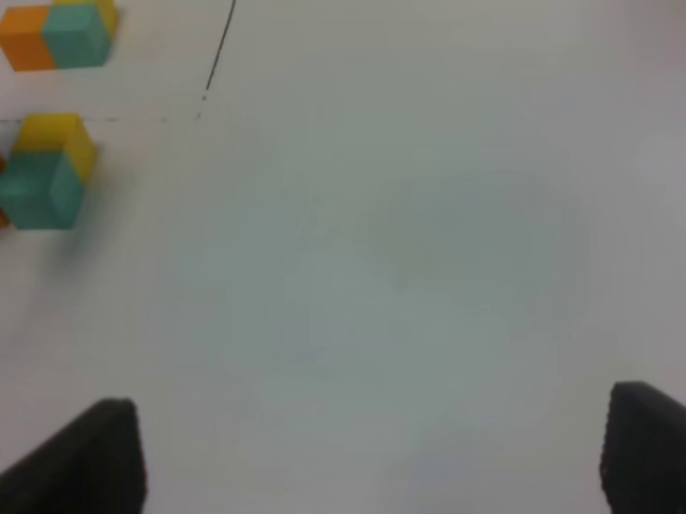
Q1. In which direction and by how much should the end effector translate sideways to align with the teal cube at pixel (41,187)?
A1. 7.6 inches left

Q2. Looking at this photo, what's the depth of the yellow block at pixel (46,133)?
A2. 17.4 inches

Q3. How far must the jaws travel forward to reach the level of the teal cube at pixel (41,187)?
A3. 11.8 inches

Q4. What's the sideways correction so the jaws line up with the yellow block at pixel (46,133)?
A4. 8.0 inches left

